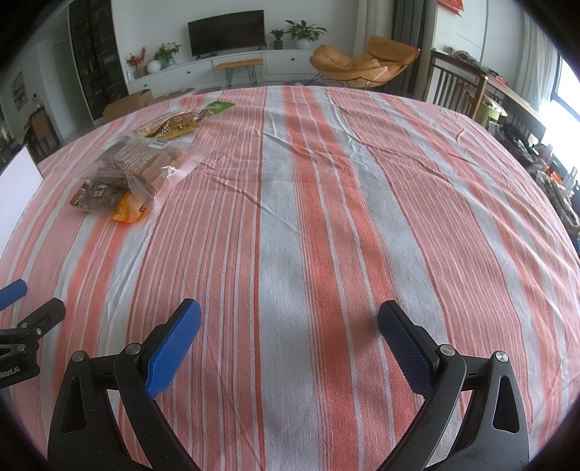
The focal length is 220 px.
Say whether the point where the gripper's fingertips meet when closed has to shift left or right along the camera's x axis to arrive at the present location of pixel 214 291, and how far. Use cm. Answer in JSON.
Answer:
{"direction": "left", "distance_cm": 4.0}

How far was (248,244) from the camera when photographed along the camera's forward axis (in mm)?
129

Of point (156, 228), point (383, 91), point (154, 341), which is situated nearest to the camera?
point (154, 341)

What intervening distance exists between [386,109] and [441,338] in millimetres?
313

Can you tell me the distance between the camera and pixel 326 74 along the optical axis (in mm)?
1255

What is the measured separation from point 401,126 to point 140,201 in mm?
297

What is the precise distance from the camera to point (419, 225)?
0.136 m

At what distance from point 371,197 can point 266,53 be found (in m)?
2.357

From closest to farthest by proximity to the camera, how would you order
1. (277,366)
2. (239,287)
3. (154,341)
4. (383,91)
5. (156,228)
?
(154,341), (277,366), (239,287), (156,228), (383,91)

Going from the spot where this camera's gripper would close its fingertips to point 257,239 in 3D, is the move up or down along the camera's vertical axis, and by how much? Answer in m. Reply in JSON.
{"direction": "up", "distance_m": 0.037}

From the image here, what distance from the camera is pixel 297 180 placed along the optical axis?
0.163m

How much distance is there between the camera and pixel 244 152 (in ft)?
0.618

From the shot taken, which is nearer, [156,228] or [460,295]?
[460,295]

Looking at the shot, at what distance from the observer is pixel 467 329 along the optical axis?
0.091 m

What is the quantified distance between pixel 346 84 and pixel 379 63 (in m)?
0.332

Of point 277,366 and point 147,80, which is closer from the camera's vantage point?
point 277,366

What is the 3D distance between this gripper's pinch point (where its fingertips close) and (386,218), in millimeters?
83

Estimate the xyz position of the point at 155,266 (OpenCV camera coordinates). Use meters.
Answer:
(-0.082, 0.016, 0.120)

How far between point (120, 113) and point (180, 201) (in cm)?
268.9

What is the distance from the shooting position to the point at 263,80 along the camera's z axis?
185.6 cm

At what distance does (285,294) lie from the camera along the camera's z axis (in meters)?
0.111

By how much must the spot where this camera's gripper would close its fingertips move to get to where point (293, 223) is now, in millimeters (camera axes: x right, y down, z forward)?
(2, -47, 9)

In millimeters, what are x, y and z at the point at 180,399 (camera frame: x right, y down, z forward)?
(-50, 74, 77)

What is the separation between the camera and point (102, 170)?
0.472 feet

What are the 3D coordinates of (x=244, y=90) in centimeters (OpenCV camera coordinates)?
(-7.5, -25.9, 31.7)

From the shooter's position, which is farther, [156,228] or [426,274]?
[156,228]

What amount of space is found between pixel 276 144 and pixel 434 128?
0.243 metres
